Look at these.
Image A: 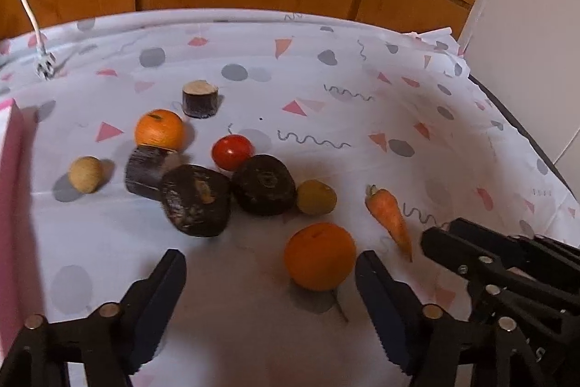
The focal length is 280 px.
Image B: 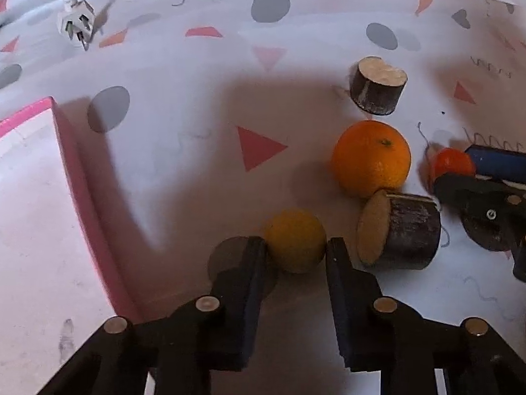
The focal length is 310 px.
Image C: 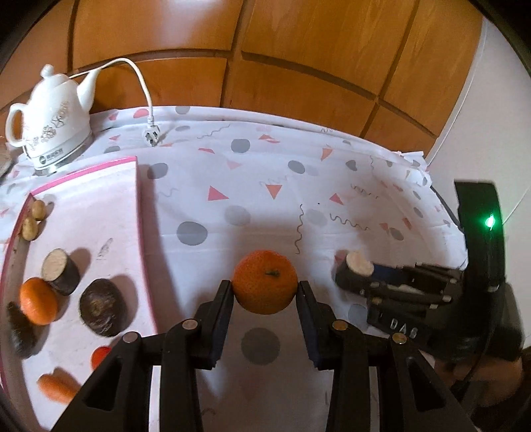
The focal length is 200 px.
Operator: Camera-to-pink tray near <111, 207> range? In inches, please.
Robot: 7.2 inches
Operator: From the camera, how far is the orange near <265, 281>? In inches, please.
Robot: 4.0 inches
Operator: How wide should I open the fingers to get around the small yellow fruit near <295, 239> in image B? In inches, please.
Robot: 0.9 inches
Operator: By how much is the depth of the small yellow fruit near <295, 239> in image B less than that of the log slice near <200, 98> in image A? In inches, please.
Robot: 4.8 inches
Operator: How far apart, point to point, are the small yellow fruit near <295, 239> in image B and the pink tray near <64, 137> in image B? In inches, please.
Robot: 4.5 inches
